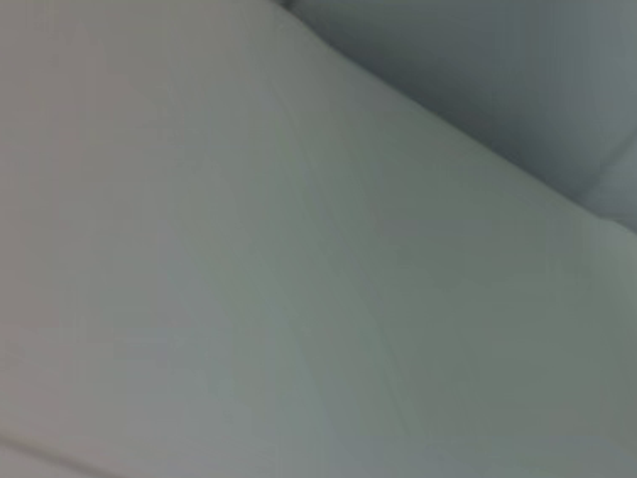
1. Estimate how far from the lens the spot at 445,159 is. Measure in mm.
828
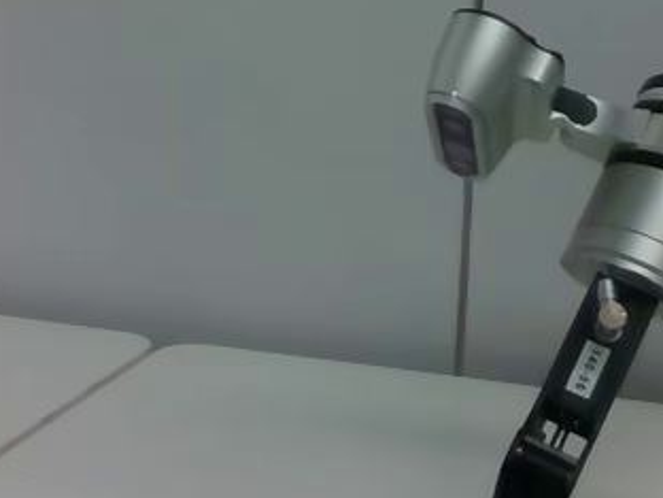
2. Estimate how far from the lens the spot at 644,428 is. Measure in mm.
760
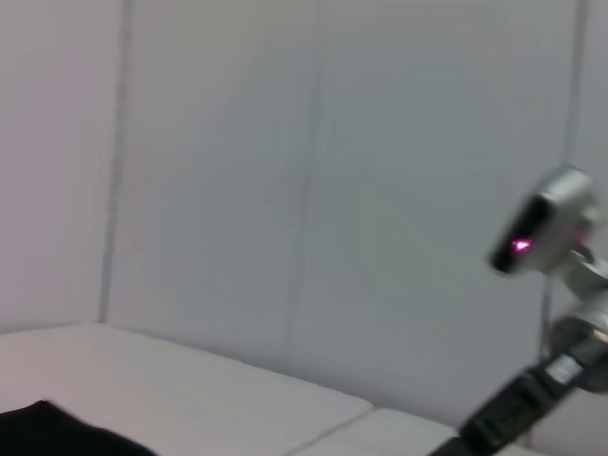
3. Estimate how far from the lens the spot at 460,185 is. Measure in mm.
869
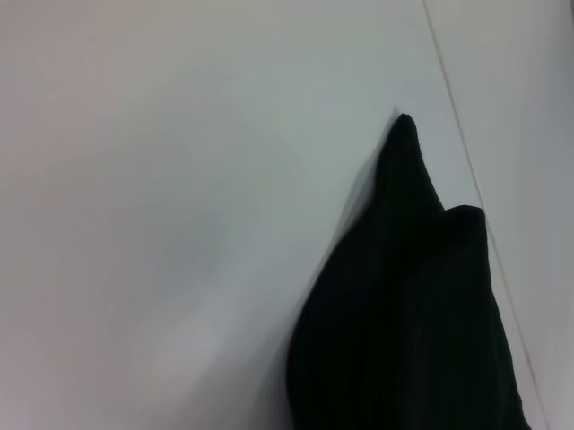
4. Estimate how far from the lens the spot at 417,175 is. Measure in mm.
298
